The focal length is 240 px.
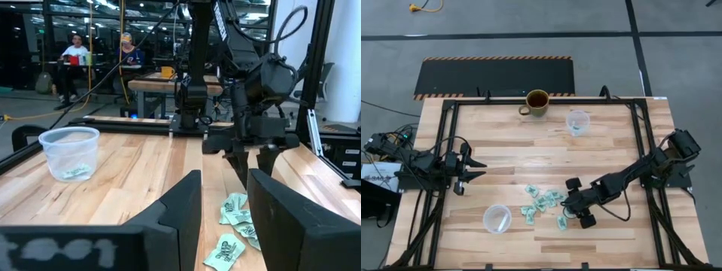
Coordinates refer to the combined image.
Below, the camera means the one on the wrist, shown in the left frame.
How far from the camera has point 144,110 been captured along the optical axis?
2185mm

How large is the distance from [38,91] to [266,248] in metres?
5.175

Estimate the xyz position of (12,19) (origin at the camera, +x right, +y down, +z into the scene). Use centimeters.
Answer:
(-264.0, -183.5, 413.5)

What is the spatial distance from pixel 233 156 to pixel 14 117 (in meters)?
3.909

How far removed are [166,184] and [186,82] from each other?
0.345m

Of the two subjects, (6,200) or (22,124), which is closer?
(6,200)

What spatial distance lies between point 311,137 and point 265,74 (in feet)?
1.332

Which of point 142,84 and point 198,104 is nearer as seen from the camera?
point 198,104

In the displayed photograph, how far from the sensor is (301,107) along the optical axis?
2.391 feet

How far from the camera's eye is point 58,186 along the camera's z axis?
0.475m

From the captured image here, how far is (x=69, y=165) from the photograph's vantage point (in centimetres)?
47.9

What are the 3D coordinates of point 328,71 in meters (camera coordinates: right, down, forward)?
(2.301, -0.988, 3.549)

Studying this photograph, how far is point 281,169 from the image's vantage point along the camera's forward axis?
57.1 cm

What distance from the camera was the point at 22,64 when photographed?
430.3cm

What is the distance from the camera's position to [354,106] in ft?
11.099

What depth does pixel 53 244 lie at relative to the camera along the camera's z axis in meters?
0.037

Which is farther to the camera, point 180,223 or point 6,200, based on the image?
point 6,200

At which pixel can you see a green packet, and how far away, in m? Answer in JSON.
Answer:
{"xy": [75, 172], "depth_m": 0.489}
